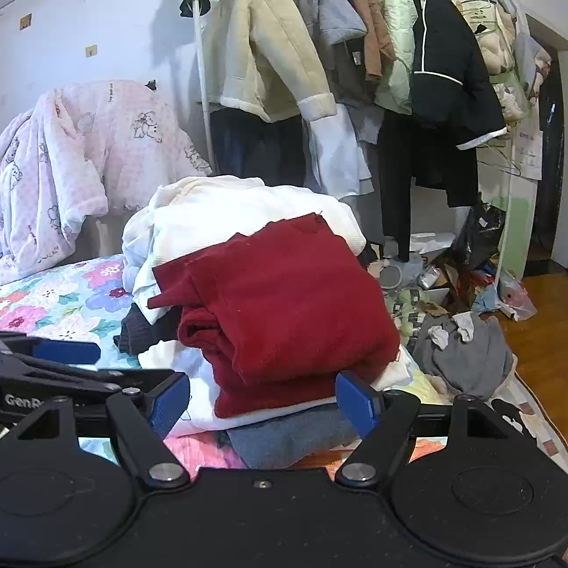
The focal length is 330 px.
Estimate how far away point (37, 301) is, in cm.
69.1
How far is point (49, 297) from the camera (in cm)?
70.2
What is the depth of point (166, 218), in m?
0.498
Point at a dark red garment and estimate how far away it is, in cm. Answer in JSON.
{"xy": [282, 309], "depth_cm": 27.2}
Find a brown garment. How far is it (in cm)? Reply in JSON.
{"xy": [376, 42], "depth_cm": 73.5}
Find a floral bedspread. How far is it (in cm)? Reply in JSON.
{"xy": [82, 303], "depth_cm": 66.0}
